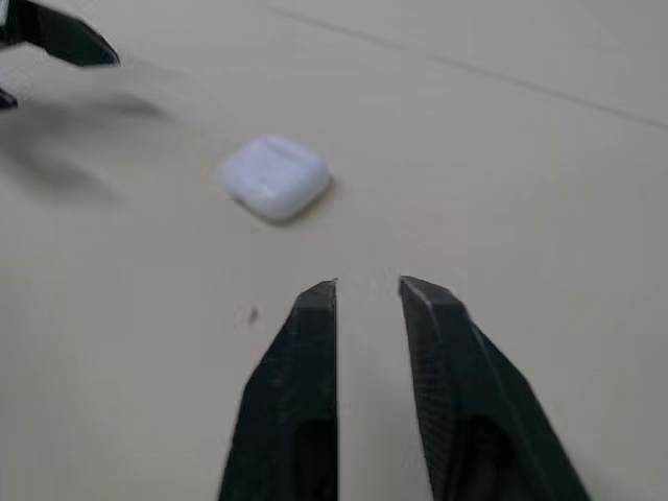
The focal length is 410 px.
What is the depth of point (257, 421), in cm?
6.0
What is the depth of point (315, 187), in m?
0.21
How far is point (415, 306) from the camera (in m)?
0.08
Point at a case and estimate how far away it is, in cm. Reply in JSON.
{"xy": [273, 176], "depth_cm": 20.9}
